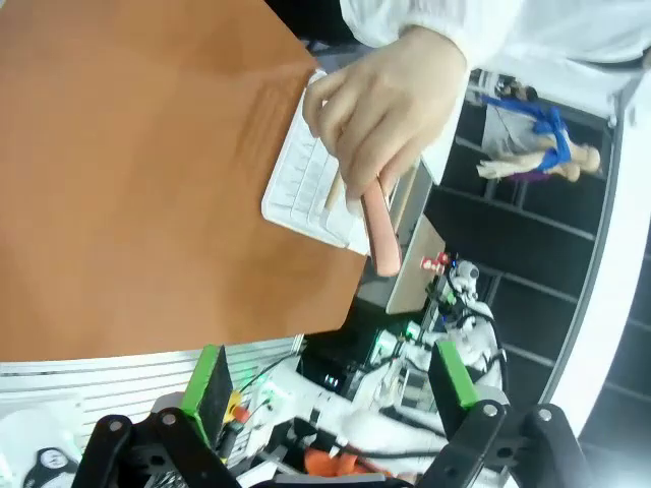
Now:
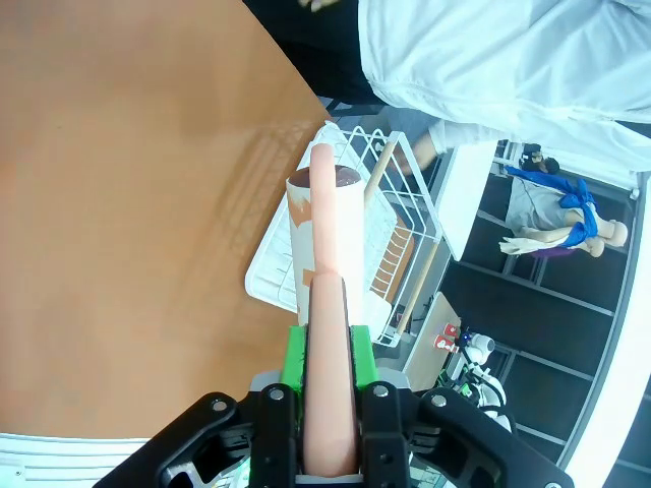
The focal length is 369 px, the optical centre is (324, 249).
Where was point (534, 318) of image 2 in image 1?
[517, 241]
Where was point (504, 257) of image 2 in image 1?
[484, 182]
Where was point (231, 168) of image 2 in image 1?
[245, 115]
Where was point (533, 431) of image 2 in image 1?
[522, 352]
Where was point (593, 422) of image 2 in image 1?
[580, 342]
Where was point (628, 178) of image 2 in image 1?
[605, 106]
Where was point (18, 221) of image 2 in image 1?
[89, 173]
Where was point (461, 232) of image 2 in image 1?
[439, 157]
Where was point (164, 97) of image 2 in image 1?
[193, 63]
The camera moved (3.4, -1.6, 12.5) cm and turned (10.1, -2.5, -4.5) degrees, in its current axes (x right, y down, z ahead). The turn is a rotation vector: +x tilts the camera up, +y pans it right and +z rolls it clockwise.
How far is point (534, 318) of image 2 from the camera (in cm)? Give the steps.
Match in image 1: (517, 241)
Lens distortion: too large to triangulate
Depth ≈ 412.4 cm
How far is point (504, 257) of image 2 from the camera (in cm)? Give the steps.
Match in image 1: (484, 182)
Lens distortion: too large to triangulate
Depth ≈ 451.9 cm
